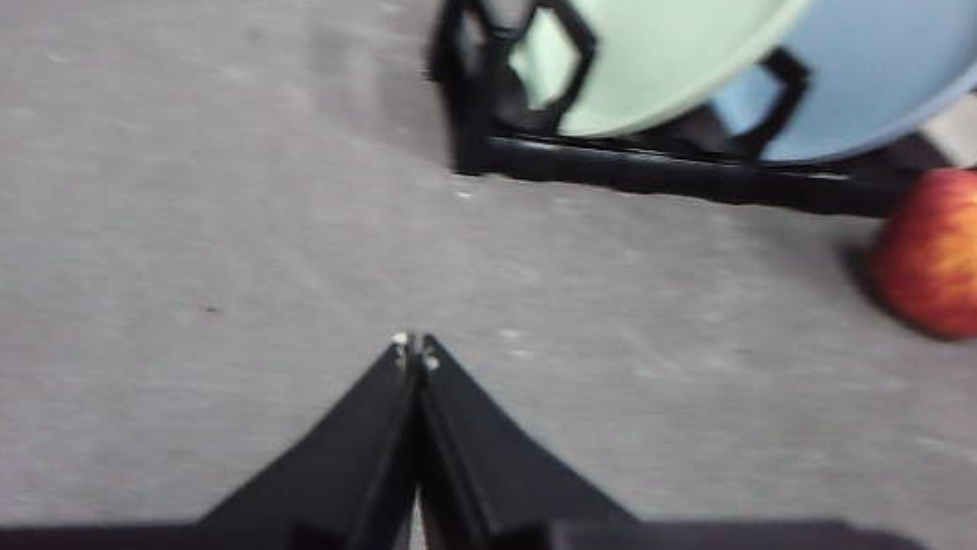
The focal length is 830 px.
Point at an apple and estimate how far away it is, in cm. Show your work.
Position in the image: (928, 263)
Edge pixels: (929, 173), (929, 330)
Size in pixels = 330 - 173 = 157 px
Real size ≈ 7.3 cm
Distance = focal length × real size / size in pixels = 830 × 7.3 / 157 = 38.6 cm
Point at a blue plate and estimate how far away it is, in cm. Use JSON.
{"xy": [891, 37], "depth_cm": 45.4}
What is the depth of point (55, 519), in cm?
23.0
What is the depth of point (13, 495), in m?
0.232
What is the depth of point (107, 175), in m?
0.359
